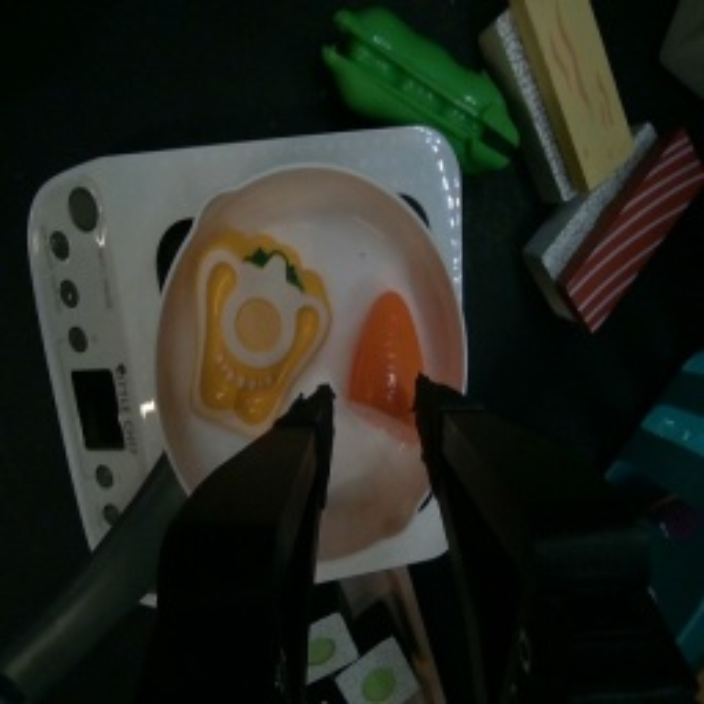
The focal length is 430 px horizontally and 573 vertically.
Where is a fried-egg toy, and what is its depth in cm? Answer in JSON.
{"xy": [246, 328], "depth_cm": 16.6}
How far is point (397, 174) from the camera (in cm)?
18.1
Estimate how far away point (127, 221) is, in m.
0.176
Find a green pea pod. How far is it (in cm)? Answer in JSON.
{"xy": [433, 86], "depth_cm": 17.6}
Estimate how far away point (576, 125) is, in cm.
18.2
